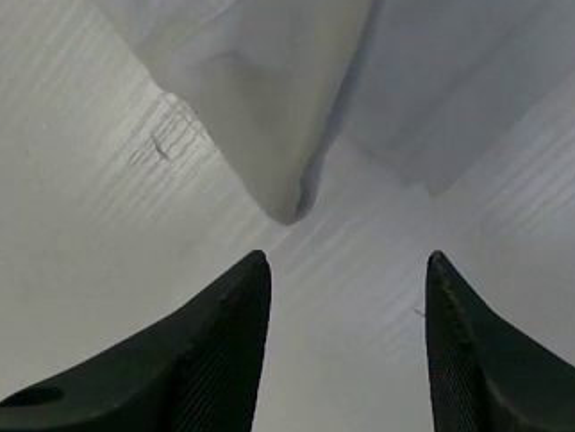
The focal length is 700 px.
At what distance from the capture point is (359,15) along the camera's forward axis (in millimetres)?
202

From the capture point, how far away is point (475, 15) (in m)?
0.199

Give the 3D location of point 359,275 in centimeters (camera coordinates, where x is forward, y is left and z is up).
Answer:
(23.5, -2.5, -2.0)

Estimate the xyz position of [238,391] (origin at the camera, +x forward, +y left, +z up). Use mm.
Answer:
(117, 8, -28)

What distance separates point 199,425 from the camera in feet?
0.301

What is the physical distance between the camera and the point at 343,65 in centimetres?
20.9

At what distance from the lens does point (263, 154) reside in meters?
0.223

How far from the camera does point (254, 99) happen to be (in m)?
0.216

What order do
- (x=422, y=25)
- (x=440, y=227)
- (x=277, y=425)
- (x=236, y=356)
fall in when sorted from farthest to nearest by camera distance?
(x=277, y=425) → (x=440, y=227) → (x=422, y=25) → (x=236, y=356)

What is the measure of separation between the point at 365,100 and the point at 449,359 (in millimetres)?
130

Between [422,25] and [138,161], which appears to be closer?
[422,25]

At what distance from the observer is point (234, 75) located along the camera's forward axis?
214 mm

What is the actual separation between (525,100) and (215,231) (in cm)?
10.8

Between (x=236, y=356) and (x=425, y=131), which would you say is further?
(x=425, y=131)

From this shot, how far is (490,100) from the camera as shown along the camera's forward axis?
20.8 centimetres

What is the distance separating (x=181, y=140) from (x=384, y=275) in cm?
8.0

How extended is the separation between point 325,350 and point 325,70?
0.099 m

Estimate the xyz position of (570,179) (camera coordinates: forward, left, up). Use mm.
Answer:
(215, -90, 12)

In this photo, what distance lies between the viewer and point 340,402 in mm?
256

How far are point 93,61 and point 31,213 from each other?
56 mm

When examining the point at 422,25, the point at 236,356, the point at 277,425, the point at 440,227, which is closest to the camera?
the point at 236,356

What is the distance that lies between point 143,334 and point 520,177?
0.151 meters

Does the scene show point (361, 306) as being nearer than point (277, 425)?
Yes
